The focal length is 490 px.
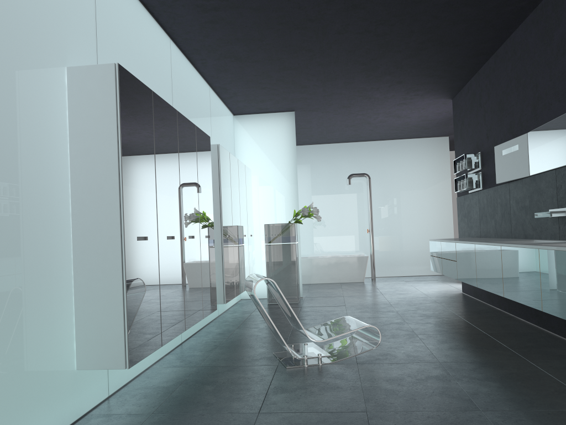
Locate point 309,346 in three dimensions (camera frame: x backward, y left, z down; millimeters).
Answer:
(-5181, -278, 1298)

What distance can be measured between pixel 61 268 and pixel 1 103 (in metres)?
1.16

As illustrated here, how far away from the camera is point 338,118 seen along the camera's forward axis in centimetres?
1082

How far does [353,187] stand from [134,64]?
30.8 feet

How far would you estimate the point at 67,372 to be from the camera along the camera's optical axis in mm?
3438

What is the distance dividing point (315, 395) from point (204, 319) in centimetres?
353

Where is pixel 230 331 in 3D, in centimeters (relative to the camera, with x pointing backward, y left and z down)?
(-666, 71, 147)

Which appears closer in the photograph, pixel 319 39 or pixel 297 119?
pixel 319 39

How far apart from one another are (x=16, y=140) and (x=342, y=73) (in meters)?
5.73

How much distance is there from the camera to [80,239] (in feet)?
11.7

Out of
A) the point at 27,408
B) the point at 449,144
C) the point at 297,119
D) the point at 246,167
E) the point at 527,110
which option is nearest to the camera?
the point at 27,408

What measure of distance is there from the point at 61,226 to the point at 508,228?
5.84 meters

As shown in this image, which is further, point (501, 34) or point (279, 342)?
point (501, 34)

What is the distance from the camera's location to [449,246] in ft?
24.1

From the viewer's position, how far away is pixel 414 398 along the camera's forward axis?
368cm

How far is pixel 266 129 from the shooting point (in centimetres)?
1001

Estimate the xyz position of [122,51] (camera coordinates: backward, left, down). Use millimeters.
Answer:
(-4646, 1517, -1629)

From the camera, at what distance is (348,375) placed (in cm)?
435

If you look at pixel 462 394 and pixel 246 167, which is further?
pixel 246 167

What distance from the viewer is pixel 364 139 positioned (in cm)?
1342

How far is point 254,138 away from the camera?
1003 centimetres

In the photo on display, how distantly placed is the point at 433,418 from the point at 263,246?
6865 mm

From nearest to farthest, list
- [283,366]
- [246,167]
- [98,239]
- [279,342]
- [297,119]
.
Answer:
[98,239]
[283,366]
[279,342]
[246,167]
[297,119]
